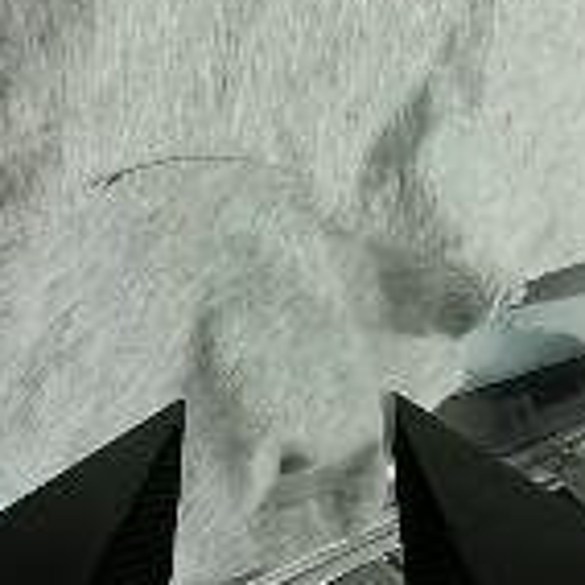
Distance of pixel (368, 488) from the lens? 34.7 cm.
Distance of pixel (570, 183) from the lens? 38.5 cm.
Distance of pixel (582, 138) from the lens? 37.4 cm.
